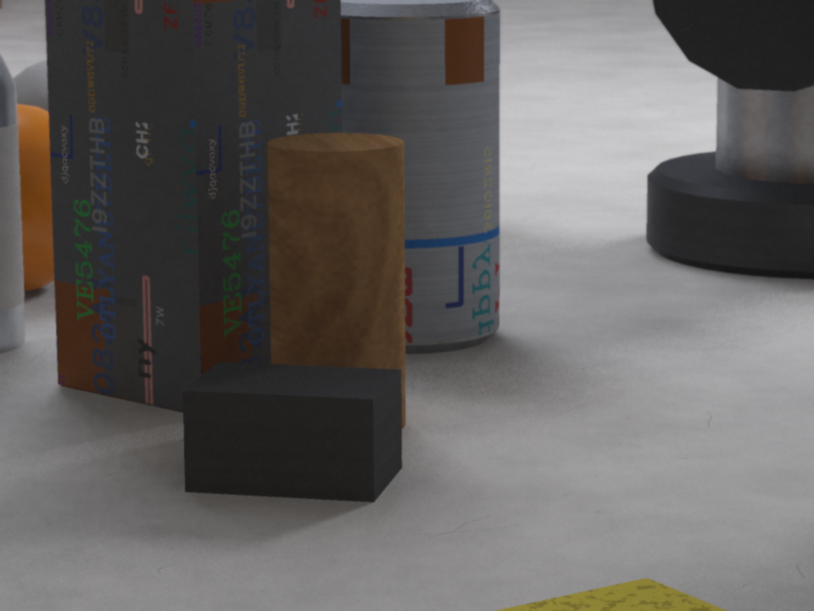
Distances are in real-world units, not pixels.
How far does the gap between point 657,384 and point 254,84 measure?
0.167 meters

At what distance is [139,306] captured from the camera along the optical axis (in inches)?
31.34

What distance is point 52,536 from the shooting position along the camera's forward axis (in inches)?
25.97

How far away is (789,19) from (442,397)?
0.893ft

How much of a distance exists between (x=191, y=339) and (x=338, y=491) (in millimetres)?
112

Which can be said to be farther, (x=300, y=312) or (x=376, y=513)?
(x=300, y=312)

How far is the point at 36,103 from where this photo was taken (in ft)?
3.909

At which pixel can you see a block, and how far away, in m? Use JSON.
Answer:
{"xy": [292, 431], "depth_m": 0.691}

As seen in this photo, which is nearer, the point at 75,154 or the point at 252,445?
the point at 252,445

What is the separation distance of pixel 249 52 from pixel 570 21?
1.396 m

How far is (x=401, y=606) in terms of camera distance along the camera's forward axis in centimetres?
60.1

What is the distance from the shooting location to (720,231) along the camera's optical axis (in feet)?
3.320

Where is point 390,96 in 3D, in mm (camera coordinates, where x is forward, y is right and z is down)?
(851, -6, -71)

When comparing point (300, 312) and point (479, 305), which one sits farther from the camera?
point (479, 305)

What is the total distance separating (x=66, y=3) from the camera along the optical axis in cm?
79.6

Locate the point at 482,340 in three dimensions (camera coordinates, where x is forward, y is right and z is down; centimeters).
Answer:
(88.5, 2.7, 1.3)

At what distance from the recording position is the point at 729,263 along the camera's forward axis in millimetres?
1012

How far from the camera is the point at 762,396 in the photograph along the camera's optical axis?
31.83 inches
